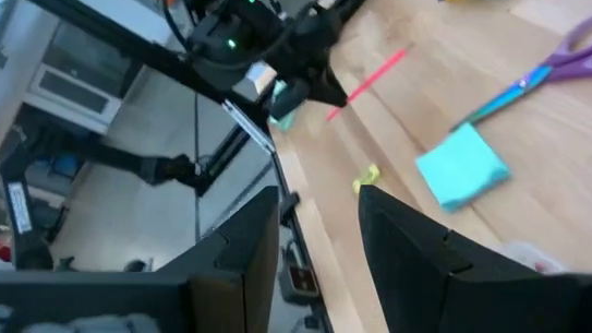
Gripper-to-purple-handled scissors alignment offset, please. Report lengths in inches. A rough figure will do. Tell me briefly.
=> Slide 11 inches to the right and 0 inches up.
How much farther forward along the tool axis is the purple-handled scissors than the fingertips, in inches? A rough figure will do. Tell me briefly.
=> 10 inches from the fingertips.
